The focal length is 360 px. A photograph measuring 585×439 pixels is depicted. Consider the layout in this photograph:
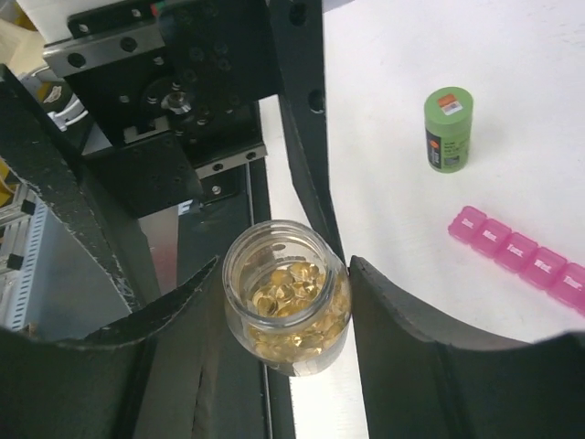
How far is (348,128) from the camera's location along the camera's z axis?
0.54m

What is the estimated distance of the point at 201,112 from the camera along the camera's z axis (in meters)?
0.16

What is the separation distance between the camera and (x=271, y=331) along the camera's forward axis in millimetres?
109

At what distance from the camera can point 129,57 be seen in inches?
5.48

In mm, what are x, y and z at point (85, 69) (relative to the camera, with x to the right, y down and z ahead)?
(-79, -59, 134)

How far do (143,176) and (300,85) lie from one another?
88 millimetres

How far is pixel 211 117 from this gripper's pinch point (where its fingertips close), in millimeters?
79

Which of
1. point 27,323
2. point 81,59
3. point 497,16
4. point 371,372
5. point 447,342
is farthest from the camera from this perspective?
point 27,323

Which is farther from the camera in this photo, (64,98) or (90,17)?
(64,98)

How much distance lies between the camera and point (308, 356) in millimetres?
119

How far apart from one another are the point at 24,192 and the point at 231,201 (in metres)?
0.55

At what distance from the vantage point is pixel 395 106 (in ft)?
1.73

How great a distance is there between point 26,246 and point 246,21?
31.27 inches

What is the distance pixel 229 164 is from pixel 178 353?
13.2 cm

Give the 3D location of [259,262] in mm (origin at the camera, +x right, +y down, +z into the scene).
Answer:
(-12, 14, 128)

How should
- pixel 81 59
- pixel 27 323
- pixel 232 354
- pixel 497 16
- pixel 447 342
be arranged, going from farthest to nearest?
1. pixel 27 323
2. pixel 497 16
3. pixel 232 354
4. pixel 81 59
5. pixel 447 342

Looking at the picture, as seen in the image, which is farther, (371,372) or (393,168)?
(393,168)

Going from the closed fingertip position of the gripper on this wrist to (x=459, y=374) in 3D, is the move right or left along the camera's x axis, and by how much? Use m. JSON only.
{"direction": "right", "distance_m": 0.026}

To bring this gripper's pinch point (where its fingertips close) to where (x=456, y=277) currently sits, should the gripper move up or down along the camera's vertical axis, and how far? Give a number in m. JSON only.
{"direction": "down", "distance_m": 0.044}

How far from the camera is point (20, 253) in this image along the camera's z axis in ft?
2.35

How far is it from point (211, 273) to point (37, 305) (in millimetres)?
691

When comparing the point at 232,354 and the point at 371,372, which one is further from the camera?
the point at 232,354

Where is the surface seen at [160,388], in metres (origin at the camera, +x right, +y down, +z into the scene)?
(-0.026, 0.032, 0.070)

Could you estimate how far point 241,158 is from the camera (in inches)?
7.82

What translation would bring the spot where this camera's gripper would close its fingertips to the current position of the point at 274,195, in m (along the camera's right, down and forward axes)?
(-0.027, -0.062, 0.396)

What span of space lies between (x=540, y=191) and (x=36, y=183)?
1.554 feet

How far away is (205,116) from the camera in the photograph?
0.538 ft
